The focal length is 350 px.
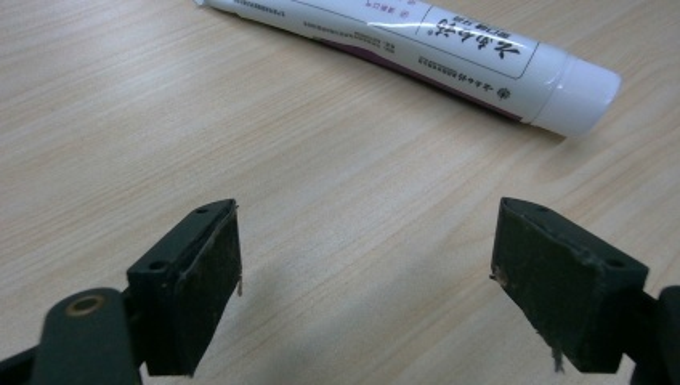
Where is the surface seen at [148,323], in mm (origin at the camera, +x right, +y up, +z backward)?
(-35, -24, -62)

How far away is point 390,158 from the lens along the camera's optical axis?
0.143 m

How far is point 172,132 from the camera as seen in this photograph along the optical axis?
0.145m

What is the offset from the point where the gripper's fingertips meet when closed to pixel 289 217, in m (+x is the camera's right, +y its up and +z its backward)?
(-0.028, -0.002, -0.015)

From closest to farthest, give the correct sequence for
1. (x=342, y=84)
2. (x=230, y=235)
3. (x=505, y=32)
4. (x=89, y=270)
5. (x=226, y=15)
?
(x=230, y=235) → (x=89, y=270) → (x=505, y=32) → (x=342, y=84) → (x=226, y=15)

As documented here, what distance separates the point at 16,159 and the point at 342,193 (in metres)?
0.130

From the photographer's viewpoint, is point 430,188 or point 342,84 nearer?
point 430,188

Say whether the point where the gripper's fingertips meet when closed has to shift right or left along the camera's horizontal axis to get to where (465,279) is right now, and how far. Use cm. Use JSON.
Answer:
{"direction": "right", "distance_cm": 3.4}

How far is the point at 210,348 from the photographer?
10.7 cm

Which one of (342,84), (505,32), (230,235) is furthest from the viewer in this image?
(342,84)

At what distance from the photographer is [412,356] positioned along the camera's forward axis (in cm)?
10.7

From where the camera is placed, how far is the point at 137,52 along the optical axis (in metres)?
0.168

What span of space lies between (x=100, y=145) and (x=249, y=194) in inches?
2.65

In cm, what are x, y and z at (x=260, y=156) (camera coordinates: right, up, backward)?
(-3.2, 1.5, -14.1)

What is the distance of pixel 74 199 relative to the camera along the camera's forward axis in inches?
5.08

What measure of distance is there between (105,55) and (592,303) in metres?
0.209

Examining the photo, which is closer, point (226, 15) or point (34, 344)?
point (34, 344)

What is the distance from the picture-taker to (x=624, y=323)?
0.062m

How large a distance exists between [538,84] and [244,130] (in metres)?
0.118

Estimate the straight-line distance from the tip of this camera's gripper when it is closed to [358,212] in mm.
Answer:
17

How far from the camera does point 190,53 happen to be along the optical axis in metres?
0.169

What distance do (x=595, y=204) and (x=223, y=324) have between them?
0.473 feet

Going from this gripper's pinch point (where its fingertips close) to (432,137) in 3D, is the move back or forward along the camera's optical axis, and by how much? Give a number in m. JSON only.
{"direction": "forward", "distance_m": 0.035}

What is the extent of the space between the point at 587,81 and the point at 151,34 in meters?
0.198

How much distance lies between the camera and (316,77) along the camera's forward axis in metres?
0.164

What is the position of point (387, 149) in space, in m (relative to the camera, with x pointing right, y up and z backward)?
(0.020, 0.018, -0.145)

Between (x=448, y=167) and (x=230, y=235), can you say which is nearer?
(x=230, y=235)
